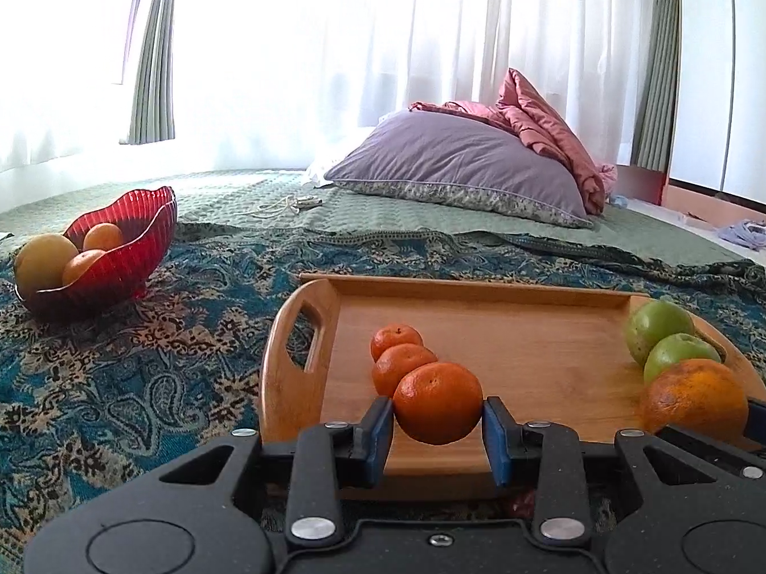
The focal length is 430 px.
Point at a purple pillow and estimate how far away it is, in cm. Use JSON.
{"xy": [418, 155], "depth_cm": 103.2}
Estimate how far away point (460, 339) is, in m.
0.340
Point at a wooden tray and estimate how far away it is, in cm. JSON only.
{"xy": [542, 348], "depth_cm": 33.9}
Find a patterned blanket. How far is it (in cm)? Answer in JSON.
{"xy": [89, 405], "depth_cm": 20.2}
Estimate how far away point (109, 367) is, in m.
0.245
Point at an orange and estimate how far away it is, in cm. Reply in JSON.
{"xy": [437, 402], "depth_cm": 14.2}
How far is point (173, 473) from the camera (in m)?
0.071
